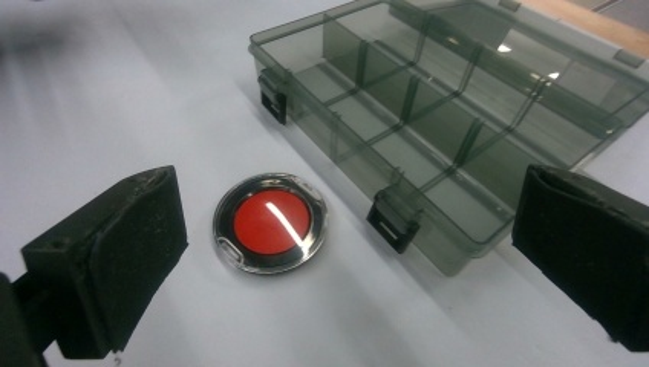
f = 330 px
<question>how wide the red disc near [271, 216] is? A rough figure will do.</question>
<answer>To grasp the red disc near [271, 216], the gripper must open about 4 centimeters.</answer>
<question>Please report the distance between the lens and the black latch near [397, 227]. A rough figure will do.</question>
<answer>The black latch near [397, 227] sits 16 centimeters from the camera.</answer>
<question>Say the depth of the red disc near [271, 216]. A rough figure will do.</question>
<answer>The depth of the red disc near [271, 216] is 18 centimeters.</answer>
